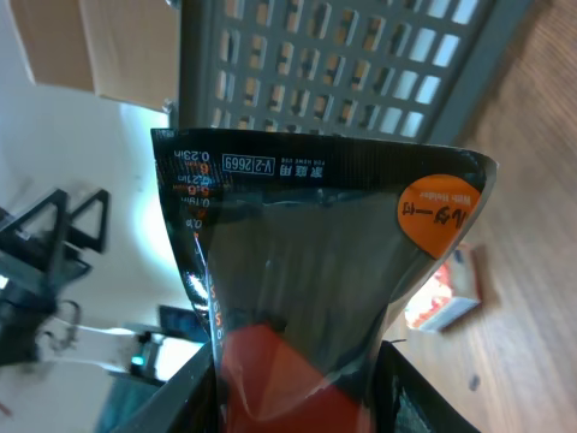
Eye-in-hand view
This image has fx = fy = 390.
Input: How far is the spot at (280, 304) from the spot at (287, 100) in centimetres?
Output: Approximately 30.5 cm.
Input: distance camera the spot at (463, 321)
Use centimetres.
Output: Approximately 31.3 cm.
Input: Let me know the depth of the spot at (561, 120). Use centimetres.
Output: Approximately 24.8 cm.
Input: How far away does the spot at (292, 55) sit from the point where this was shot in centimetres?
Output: Approximately 33.0 cm.
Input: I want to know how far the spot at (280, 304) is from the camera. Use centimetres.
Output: Approximately 7.9 cm.
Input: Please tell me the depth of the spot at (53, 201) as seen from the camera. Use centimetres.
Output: Approximately 37.3 cm.
